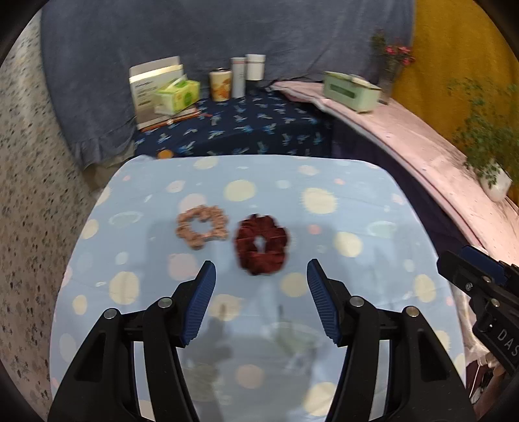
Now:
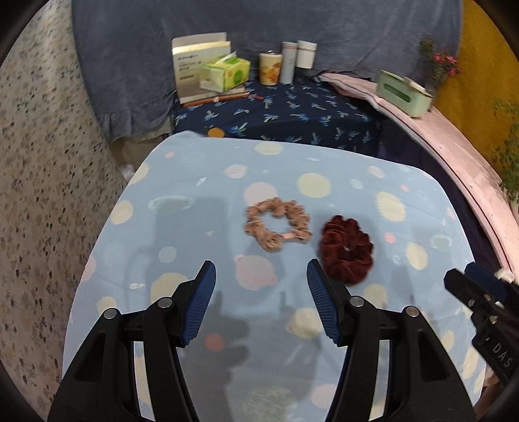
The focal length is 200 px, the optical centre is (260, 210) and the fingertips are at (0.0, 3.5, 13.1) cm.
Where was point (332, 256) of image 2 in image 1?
[242, 249]
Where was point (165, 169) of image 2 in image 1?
[122, 191]
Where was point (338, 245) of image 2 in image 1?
[246, 238]
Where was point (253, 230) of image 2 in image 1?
[182, 233]
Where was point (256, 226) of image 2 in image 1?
[182, 230]
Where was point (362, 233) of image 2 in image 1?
[277, 227]
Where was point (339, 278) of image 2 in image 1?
[249, 267]
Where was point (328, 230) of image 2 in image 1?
[241, 227]
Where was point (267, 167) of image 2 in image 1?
[201, 180]
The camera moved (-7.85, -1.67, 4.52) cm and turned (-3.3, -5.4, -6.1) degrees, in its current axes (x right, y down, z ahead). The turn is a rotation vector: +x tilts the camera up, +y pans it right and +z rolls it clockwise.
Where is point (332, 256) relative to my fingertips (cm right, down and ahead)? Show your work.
In image 1: (242, 249)
Lens distortion: too large to triangulate
Depth by eye ≈ 19.5 cm
Right of the camera ≈ 7.5 cm
Down from the camera ≈ 4.8 cm
Offset = (right, down, depth) − fingertips = (7.5, 4.8, 19.5) − (0.0, 3.5, 13.1) = (7.5, 1.3, 6.4) cm
Between the fingers? no
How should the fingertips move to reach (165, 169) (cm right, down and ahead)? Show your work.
In image 1: (122, 191)
Lens distortion: too large to triangulate
Depth by eye ≈ 30.9 cm
Right of the camera ≈ -16.2 cm
Down from the camera ≈ -7.0 cm
Offset = (right, down, depth) − fingertips = (-16.2, -7.0, 30.9) − (0.0, 3.5, 13.1) = (-16.2, -10.5, 17.8) cm
Between the fingers? no
